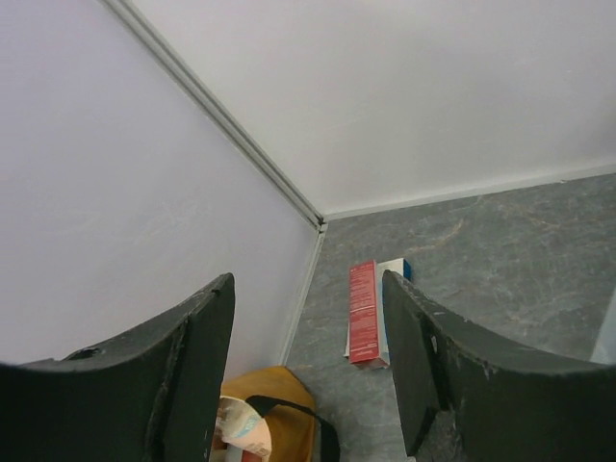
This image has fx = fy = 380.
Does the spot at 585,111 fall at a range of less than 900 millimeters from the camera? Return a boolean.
True

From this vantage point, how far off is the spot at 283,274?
925 millimeters

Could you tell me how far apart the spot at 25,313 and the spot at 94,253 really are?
120 millimeters

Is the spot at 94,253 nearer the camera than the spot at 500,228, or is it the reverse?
The spot at 94,253

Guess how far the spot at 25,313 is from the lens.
507 millimeters

